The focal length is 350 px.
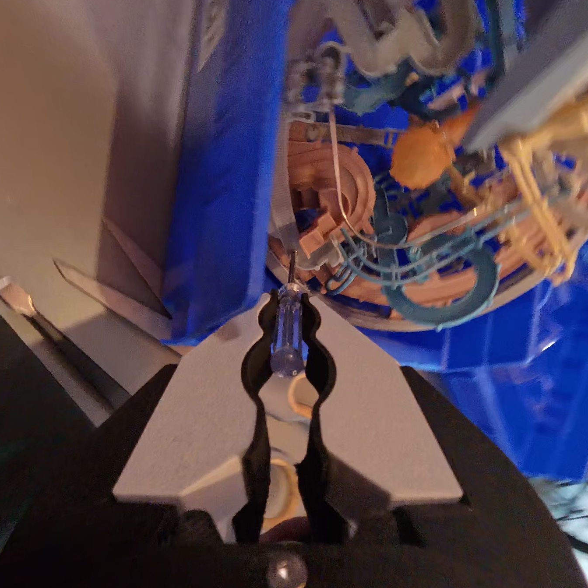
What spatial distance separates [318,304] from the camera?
0.12 meters

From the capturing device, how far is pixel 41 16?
15.9 centimetres

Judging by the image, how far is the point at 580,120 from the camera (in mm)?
121

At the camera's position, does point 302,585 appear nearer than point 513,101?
Yes

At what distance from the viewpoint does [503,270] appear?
0.22 metres

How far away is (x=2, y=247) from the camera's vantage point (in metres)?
0.14

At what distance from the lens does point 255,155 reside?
104mm

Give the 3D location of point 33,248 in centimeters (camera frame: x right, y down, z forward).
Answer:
(-11.0, -1.8, 15.0)

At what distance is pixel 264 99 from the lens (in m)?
0.10

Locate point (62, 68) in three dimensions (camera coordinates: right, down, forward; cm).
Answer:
(-10.0, -9.5, 16.2)

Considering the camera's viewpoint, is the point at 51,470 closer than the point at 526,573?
No

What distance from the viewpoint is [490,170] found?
20.6cm

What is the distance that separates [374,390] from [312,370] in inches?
1.02

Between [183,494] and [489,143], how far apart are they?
151 millimetres

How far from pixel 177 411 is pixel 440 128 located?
0.18m

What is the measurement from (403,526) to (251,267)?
0.225ft
